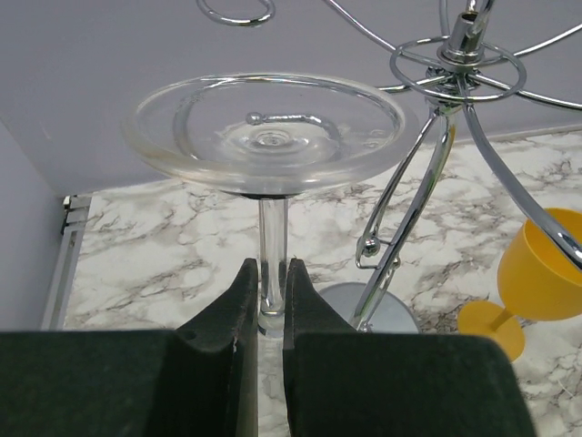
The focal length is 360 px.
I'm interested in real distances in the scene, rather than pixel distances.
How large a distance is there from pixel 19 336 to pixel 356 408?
0.032 metres

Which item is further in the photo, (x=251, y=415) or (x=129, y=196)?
(x=129, y=196)

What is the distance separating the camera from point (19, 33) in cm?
38.7

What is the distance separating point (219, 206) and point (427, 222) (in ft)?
1.010

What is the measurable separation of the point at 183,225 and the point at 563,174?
24.38 inches

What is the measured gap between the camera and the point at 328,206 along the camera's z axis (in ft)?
1.761

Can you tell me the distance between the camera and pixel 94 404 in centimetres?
3.0

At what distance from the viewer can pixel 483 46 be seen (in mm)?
148

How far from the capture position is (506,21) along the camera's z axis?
49.7 centimetres

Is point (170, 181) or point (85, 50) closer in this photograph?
point (85, 50)

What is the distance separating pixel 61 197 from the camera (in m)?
0.562

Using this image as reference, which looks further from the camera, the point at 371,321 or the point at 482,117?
the point at 482,117

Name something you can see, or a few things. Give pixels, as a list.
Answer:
- wine glass (268, 137)

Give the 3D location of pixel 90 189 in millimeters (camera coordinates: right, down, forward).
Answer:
(-325, -53, 564)

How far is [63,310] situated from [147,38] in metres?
0.341

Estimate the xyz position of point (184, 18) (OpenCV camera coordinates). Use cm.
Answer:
(-12.8, -23.7, 41.0)

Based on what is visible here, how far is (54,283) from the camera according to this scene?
1.528 feet

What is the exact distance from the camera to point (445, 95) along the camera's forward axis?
0.148 m
